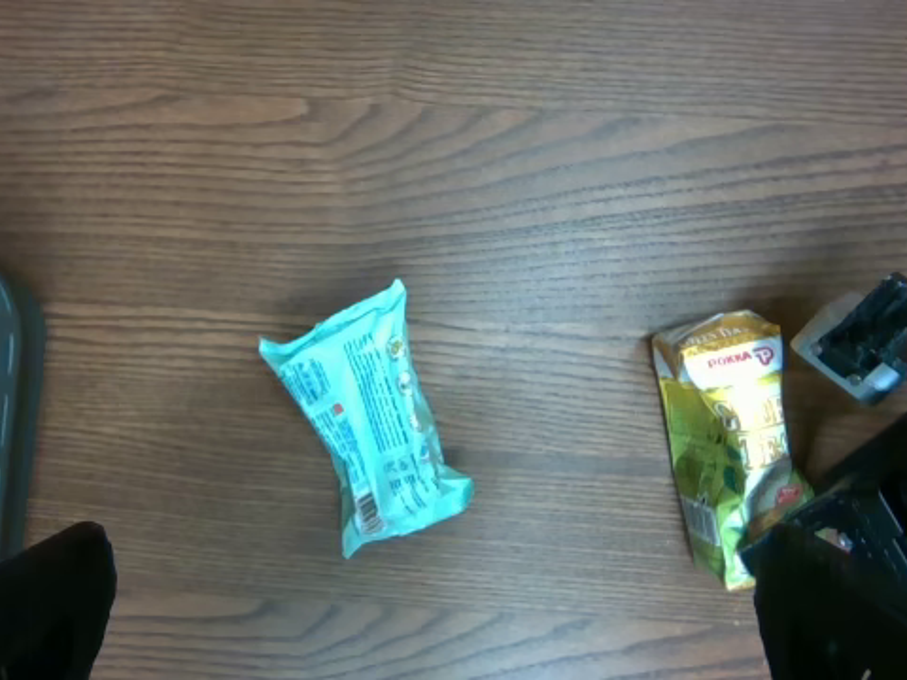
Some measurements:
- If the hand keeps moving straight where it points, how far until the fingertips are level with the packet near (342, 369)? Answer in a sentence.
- The remaining forward travel before the fingers are even with the packet near (342, 369) is 206 mm.
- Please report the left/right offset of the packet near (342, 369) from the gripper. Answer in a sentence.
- The left/right gap between the gripper fingers and the packet near (342, 369) measures 42 mm to the left.
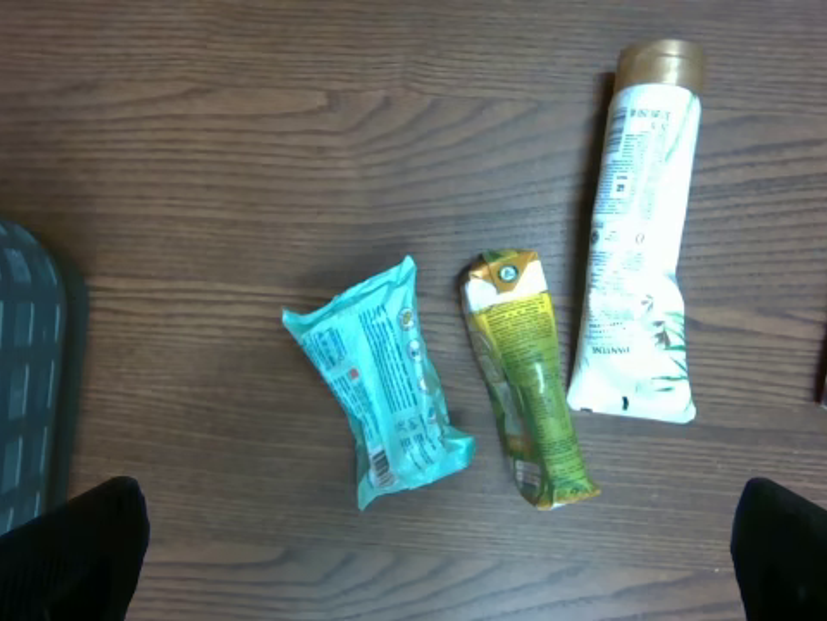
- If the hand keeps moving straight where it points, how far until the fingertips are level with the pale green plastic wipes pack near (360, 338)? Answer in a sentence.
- The remaining forward travel before the fingers are even with the pale green plastic wipes pack is 207 mm.
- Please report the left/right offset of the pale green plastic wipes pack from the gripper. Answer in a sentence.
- The left/right gap between the gripper fingers and the pale green plastic wipes pack measures 39 mm to the left.
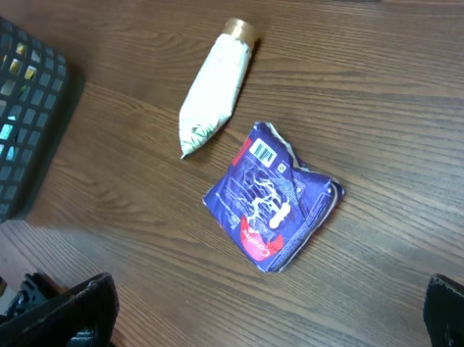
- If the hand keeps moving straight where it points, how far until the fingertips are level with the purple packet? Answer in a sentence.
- The remaining forward travel before the fingers are even with the purple packet is 229 mm.
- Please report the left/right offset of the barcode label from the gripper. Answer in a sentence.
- The left/right gap between the gripper fingers and the barcode label measures 9 mm to the left.
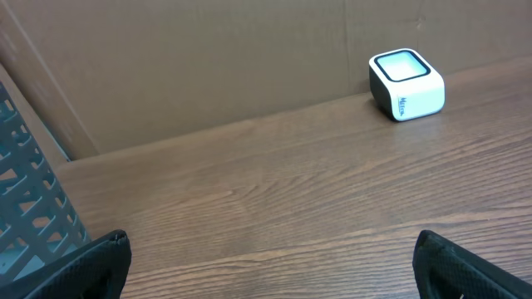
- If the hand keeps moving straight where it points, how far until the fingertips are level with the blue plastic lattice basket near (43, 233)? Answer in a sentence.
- The remaining forward travel before the fingers are even with the blue plastic lattice basket is 105 mm.
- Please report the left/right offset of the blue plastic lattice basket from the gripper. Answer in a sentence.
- The left/right gap between the gripper fingers and the blue plastic lattice basket measures 193 mm to the left.
